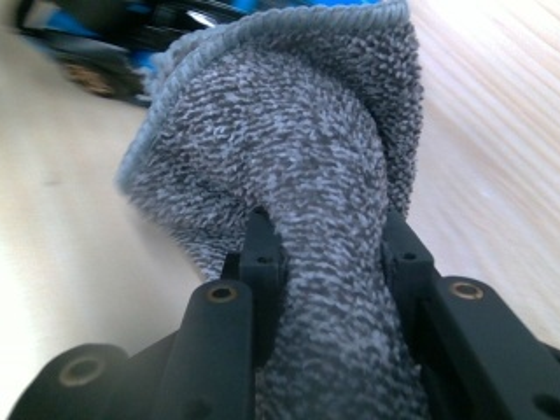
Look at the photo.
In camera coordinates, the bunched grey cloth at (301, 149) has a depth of 8.0cm.
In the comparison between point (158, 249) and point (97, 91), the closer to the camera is point (158, 249).
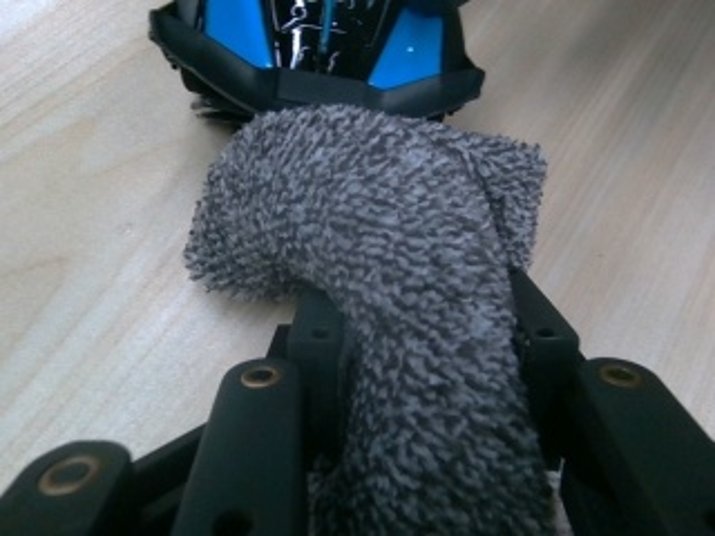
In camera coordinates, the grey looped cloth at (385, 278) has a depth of 6.6cm.
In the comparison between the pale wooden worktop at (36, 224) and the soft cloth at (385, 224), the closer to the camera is the soft cloth.
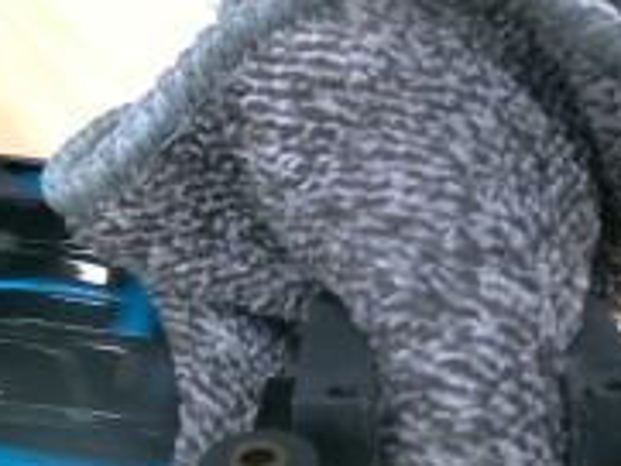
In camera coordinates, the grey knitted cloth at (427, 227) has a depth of 7.5cm.
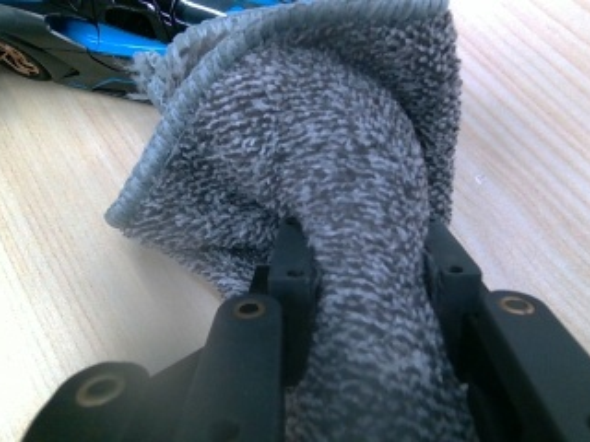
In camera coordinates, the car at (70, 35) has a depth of 12.3cm.
